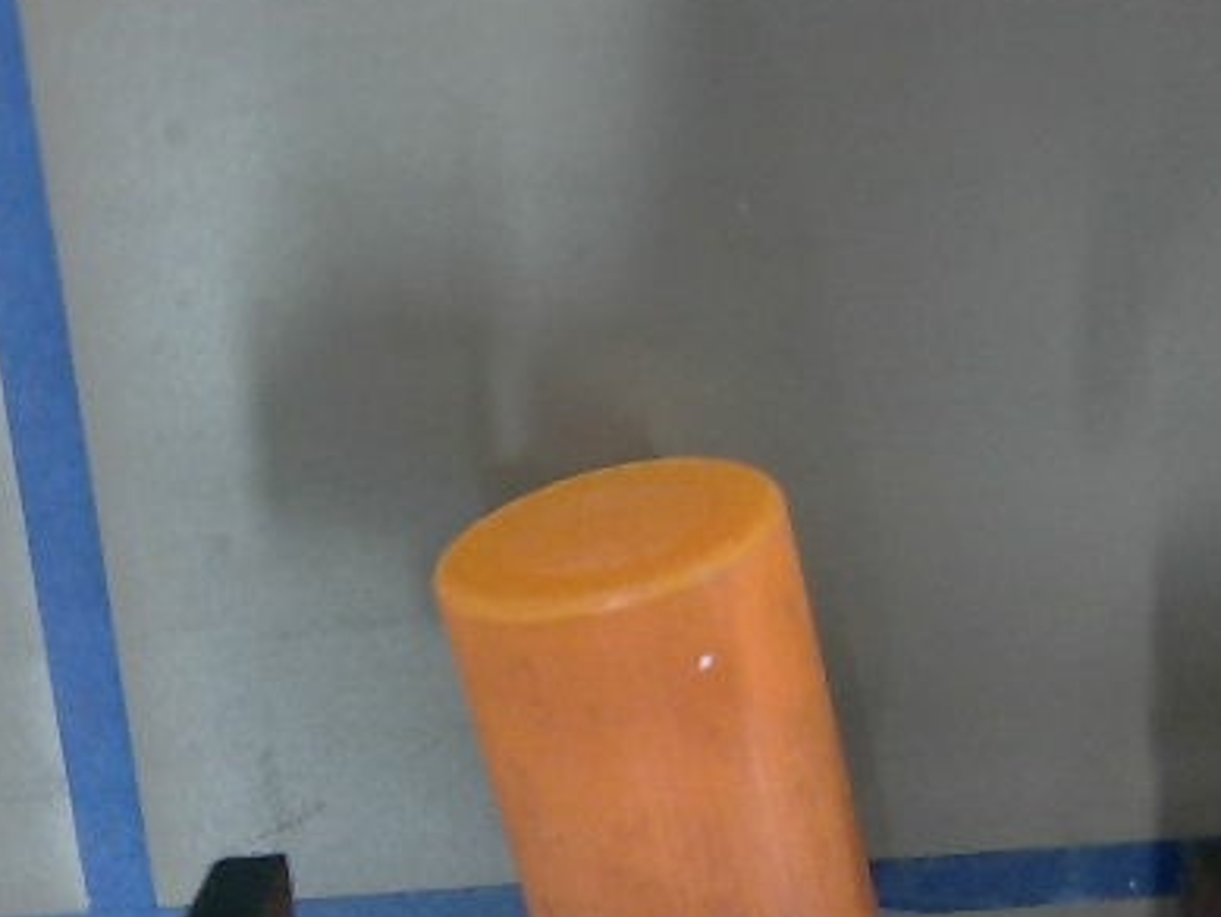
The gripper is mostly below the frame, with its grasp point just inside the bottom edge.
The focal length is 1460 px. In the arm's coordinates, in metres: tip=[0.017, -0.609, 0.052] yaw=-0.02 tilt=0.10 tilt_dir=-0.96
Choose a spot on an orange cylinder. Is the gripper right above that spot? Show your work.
Orange cylinder: at (626, 613)
Going straight down, the gripper lands at: (708, 817)
Error right in the image ≈ -0.010 m
Error up in the image ≈ 0.027 m
Image right, in the arm's axes = (cos(yaw), sin(yaw)) = (cos(-0.02), sin(-0.02)) = (1.000, -0.020)
Image up, in the arm's axes = (-sin(yaw), cos(yaw)) = (0.020, 1.000)
Move = error right × image right + error up × image up = -0.010 × (1.000, -0.020) + 0.027 × (0.020, 1.000) = (-0.009, 0.027) m
Target = tip + move = (0.017, -0.609) + (-0.009, 0.027) = (0.008, -0.582) m
Distance to move = √((-0.009)² + 0.027²) = 0.028 m
Lined up (within 0.02 m)? 0.028 ≥ 0.02, so no
